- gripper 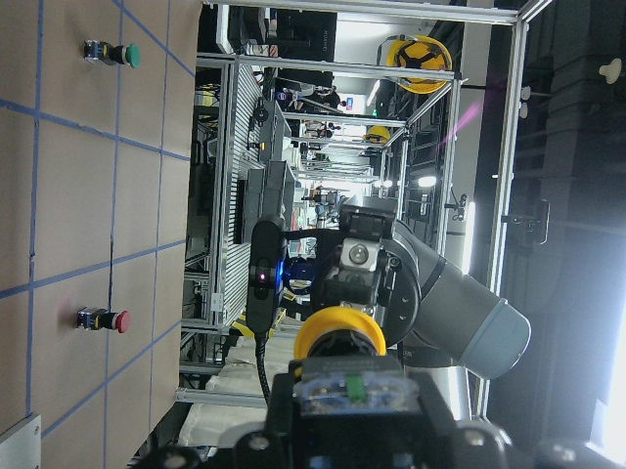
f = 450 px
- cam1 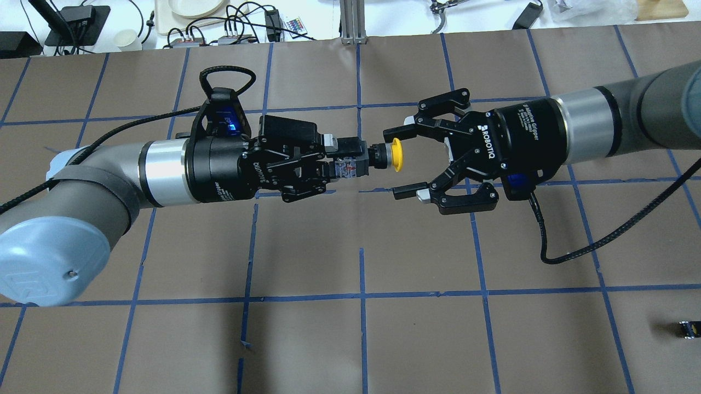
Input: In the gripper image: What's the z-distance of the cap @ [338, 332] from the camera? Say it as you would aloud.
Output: Eighteen centimetres
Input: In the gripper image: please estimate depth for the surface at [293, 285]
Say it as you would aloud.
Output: Thirty-six centimetres
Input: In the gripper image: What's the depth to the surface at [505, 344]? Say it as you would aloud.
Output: Forty-one centimetres
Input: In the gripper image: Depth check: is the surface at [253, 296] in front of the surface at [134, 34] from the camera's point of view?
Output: Yes
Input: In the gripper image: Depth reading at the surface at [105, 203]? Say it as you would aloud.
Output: Eighty-four centimetres
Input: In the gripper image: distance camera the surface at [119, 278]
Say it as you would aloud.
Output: Ninety-two centimetres
